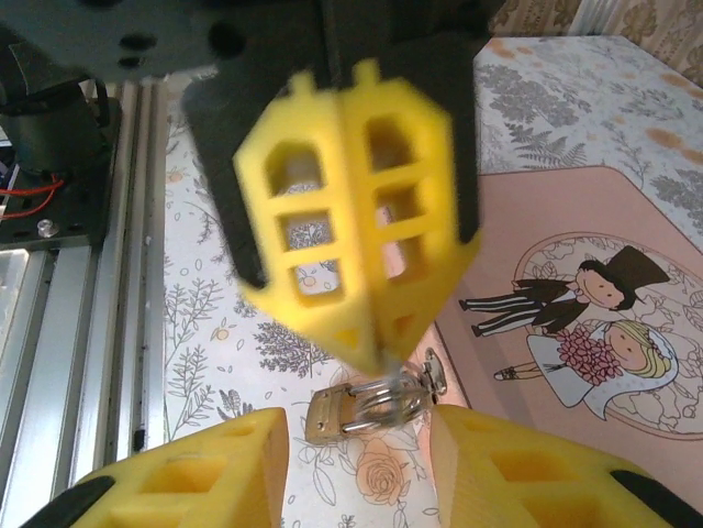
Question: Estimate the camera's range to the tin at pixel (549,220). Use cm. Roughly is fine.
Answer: Its depth is about 25 centimetres.

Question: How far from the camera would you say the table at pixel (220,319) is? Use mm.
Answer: Approximately 288 millimetres.

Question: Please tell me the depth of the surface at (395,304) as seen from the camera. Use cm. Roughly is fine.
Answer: 9 centimetres from the camera.

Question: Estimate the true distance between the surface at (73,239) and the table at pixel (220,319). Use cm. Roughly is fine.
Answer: Roughly 13 centimetres.

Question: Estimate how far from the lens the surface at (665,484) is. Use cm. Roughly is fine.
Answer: I'd estimate 16 centimetres.

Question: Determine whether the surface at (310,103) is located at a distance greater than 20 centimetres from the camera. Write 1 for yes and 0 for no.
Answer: 0

